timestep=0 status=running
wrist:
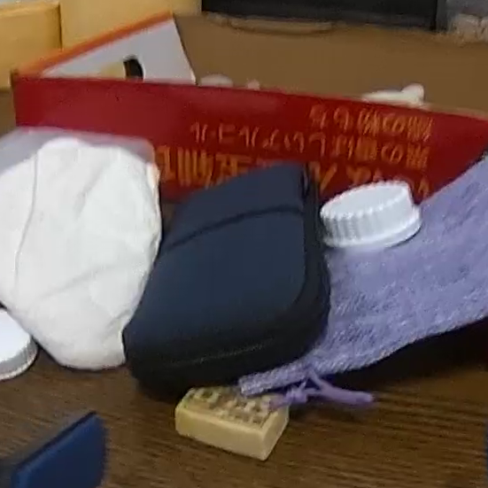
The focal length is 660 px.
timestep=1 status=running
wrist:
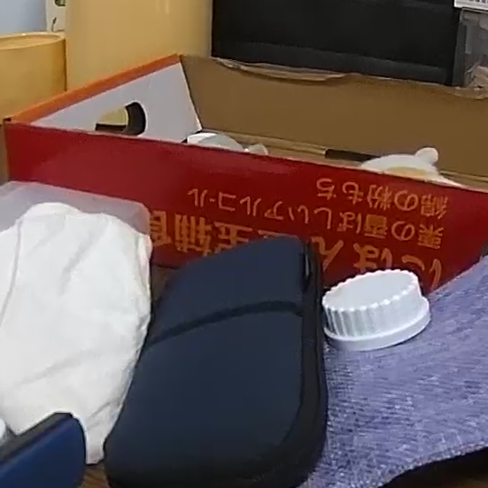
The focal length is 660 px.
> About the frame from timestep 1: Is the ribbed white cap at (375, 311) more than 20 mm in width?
Yes.
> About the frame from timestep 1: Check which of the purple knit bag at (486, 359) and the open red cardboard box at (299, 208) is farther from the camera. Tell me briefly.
The open red cardboard box.
